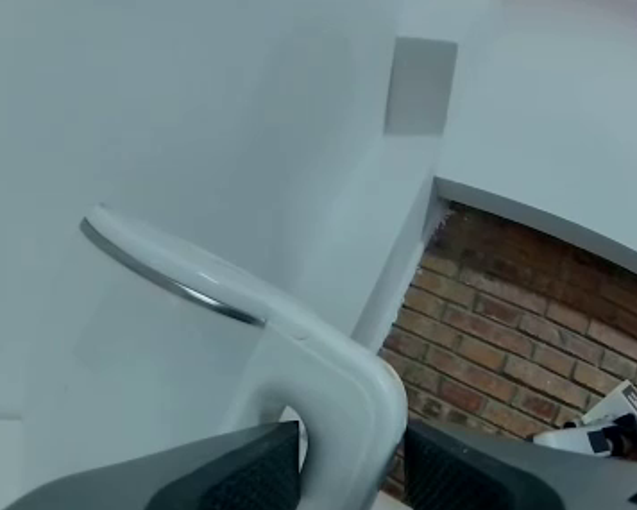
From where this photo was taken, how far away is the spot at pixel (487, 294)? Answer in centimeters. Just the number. 54.9
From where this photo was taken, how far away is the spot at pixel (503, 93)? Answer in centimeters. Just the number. 56.8
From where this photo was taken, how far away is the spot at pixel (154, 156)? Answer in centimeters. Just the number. 24.2
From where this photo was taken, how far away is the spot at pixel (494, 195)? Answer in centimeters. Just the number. 50.3
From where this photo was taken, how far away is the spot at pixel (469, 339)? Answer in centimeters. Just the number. 52.8
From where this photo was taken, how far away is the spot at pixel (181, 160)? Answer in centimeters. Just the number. 26.6
